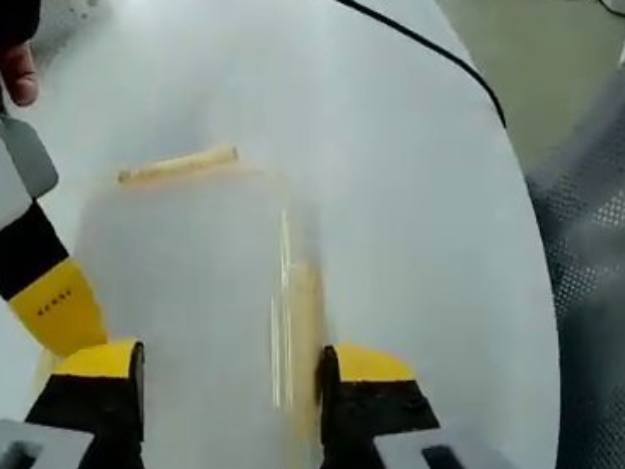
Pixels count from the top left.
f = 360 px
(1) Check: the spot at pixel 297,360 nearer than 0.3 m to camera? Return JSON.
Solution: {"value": true}
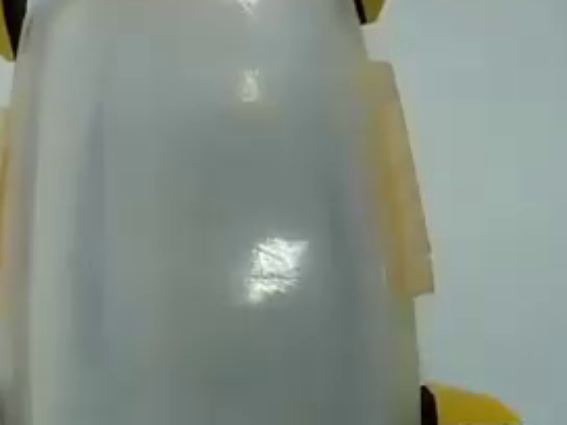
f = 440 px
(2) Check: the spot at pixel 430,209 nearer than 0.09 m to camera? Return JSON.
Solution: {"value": false}
